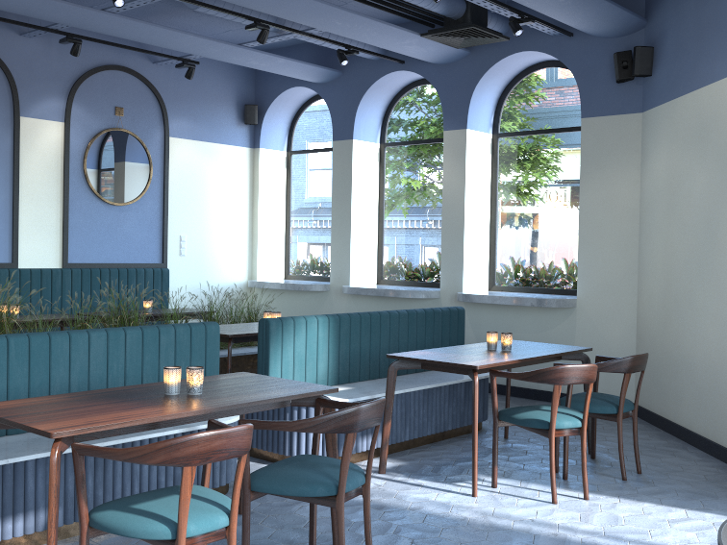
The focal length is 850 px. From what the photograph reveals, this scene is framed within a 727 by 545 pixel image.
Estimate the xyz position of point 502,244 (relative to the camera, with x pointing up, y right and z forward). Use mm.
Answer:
(297, 1479, 9039)

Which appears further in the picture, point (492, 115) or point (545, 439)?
point (492, 115)

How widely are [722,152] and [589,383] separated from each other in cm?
223

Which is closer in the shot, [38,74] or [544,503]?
[544,503]

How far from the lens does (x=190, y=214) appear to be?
10.3 metres

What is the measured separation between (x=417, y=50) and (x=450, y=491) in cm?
482

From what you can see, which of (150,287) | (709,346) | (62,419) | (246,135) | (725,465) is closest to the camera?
(62,419)

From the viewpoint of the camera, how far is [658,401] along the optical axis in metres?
7.02

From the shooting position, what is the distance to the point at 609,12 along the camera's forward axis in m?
6.98

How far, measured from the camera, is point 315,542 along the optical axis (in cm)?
398

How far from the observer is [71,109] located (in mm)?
9042

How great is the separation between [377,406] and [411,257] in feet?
21.0

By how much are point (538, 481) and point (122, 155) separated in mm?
6238

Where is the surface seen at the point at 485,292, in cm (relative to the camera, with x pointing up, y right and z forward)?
(-21, 125, 871)

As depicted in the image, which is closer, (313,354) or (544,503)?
(544,503)

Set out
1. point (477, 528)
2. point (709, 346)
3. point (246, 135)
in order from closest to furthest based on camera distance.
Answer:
point (477, 528) < point (709, 346) < point (246, 135)

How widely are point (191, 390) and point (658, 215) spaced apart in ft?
15.5

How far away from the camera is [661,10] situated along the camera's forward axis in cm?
709

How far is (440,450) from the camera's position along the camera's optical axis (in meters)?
6.06

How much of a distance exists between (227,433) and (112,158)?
7.12 metres

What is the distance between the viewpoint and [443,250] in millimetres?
8941

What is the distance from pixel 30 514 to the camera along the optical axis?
3.94 metres

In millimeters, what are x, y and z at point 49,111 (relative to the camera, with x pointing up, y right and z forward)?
(1671, -3244, 8889)
